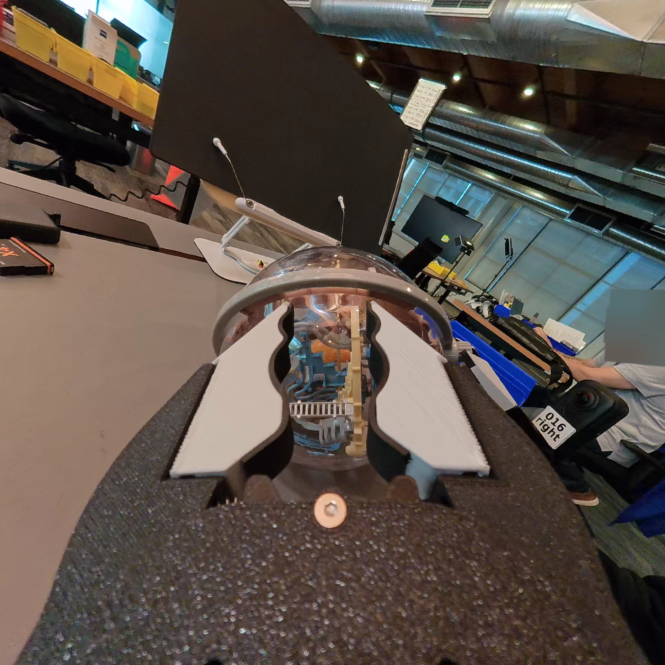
Input: Quick one: depth of the spot at pixel column 318, row 67? (in m)
Output: 0.464 m
Input: Quick one: depth of the spot at pixel column 448, row 65? (in m)
Output: 4.179 m
Input: Quick one: depth of the spot at pixel column 638, row 638? (in m)
Output: 0.278 m
Input: Quick one: depth of the spot at pixel column 58, row 453? (in m)
Output: 0.184 m
Input: Quick one: depth of the spot at pixel column 239, row 365? (in m)
Output: 0.092 m
Input: Quick one: depth of the spot at pixel column 204, row 459? (in m)
Output: 0.064 m
Input: Guess how far the spot at pixel column 538, row 452 is from the lens. (in m)
Output: 0.067 m
Input: How far from the spot at pixel column 239, row 365 is the spot at pixel column 538, row 452? (in m)
Output: 0.086 m
